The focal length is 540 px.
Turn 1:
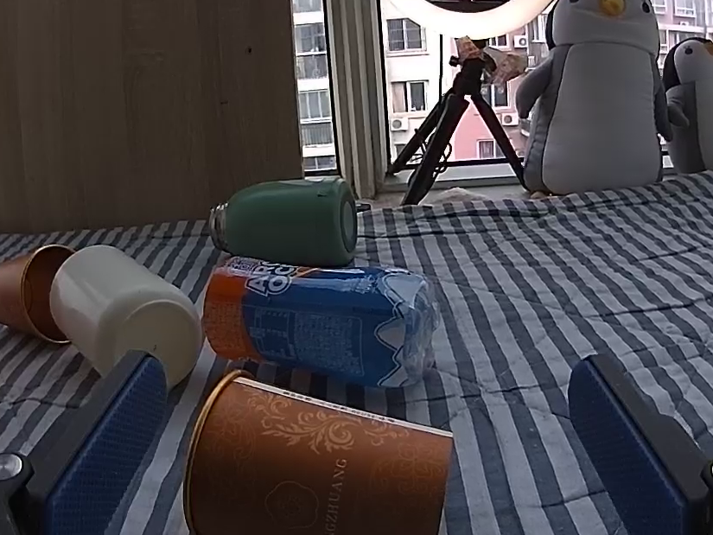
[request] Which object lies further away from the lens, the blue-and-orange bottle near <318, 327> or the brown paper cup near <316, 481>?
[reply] blue-and-orange bottle
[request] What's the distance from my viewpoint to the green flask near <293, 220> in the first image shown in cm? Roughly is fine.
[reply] 44
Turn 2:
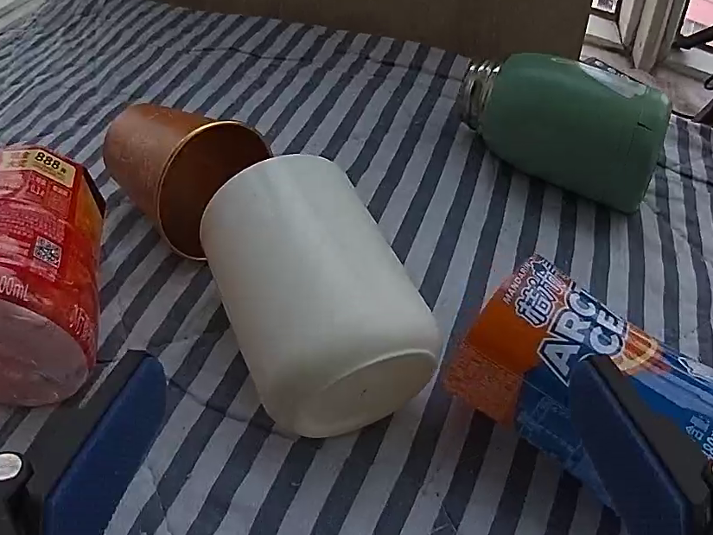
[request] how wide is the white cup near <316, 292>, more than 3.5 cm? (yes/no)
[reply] yes
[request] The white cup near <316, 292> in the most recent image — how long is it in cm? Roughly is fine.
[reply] 11
